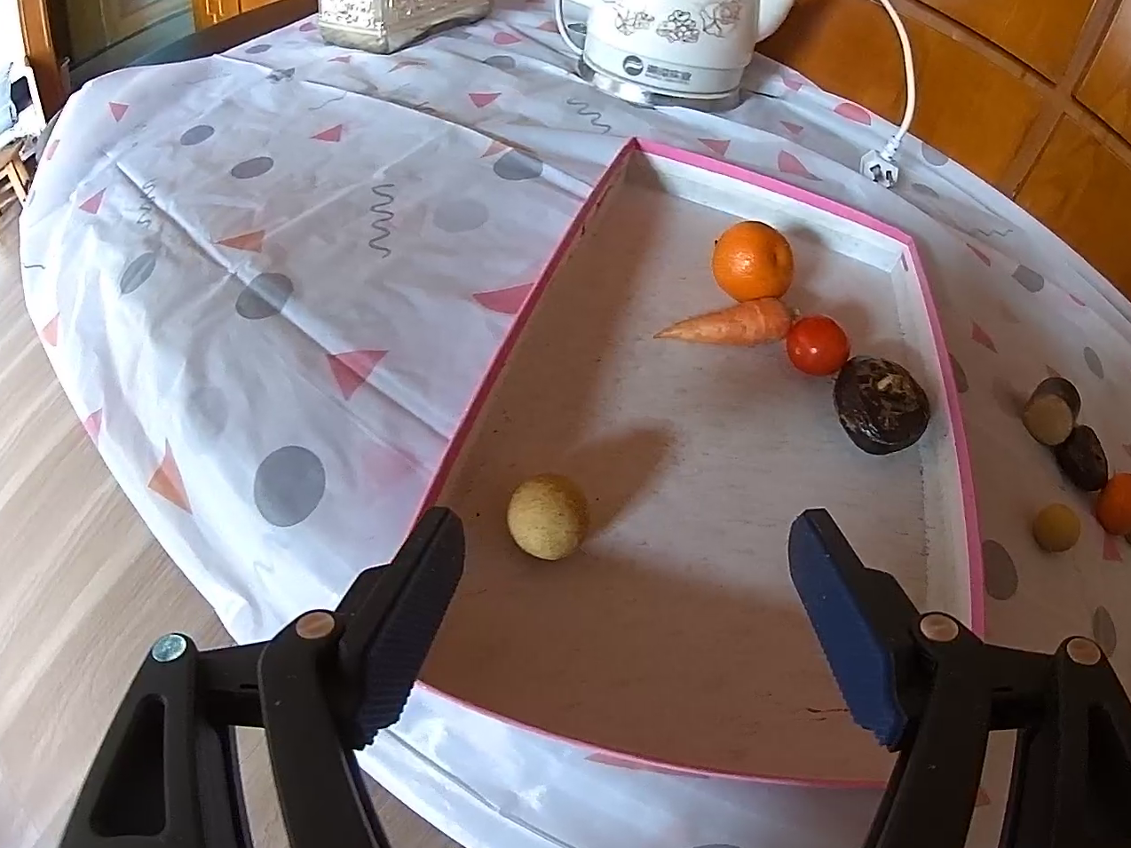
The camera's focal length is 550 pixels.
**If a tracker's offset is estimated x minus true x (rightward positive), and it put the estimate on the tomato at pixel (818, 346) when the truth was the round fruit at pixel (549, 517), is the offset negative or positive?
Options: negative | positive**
positive

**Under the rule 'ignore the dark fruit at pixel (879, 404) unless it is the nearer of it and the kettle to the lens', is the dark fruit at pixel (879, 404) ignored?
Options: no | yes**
no

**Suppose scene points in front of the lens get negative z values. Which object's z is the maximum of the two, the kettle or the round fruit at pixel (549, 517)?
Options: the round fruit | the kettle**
the round fruit

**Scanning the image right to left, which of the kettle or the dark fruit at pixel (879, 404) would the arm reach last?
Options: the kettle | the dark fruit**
the kettle

